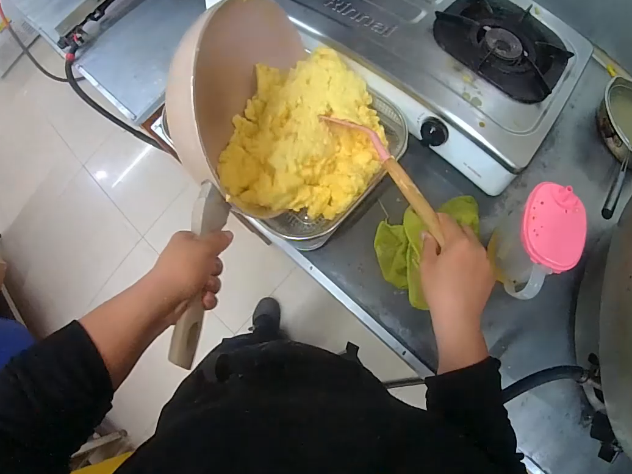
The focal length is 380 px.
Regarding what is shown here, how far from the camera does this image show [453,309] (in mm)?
365

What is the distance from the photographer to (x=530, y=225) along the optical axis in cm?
38.1

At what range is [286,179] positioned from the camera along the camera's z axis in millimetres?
499

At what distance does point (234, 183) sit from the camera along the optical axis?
0.514 metres

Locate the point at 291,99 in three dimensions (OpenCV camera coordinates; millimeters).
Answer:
(-34, -200, 518)

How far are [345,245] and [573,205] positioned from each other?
338 millimetres

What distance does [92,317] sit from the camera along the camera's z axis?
0.269m

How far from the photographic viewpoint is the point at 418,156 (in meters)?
0.588

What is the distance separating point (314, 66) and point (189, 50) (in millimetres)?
238

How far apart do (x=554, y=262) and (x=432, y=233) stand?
0.505 ft

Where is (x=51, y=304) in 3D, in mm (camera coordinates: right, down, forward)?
(-1209, 299, 1389)

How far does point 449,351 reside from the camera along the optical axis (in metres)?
0.363

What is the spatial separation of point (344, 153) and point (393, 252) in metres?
0.165

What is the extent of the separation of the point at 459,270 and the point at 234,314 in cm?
120.5

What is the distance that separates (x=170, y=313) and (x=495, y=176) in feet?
1.550

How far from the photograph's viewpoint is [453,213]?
511mm

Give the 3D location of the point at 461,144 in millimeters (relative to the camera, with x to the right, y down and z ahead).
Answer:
(217, -138, 521)

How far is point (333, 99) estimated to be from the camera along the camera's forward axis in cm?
52.2

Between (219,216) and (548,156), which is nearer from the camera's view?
(219,216)
